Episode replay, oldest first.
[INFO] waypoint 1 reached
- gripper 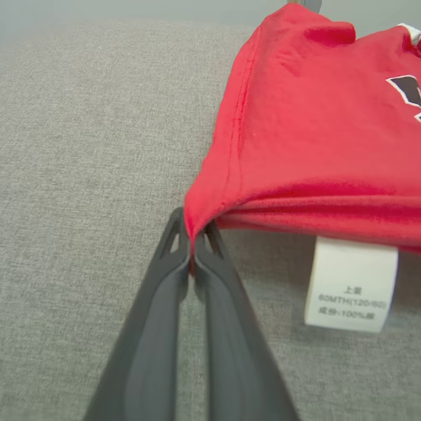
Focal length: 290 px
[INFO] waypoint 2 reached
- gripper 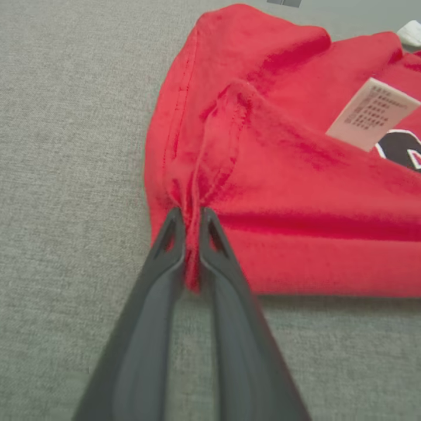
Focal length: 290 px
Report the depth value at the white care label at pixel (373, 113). Close to 0.134 m.
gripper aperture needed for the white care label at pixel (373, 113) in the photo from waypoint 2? About 0.033 m.
